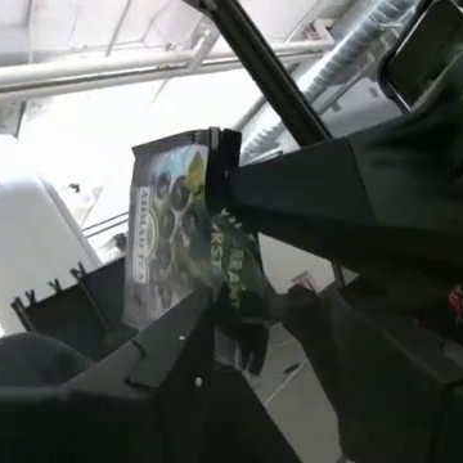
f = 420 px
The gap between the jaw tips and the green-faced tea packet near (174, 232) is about 3.6 cm.
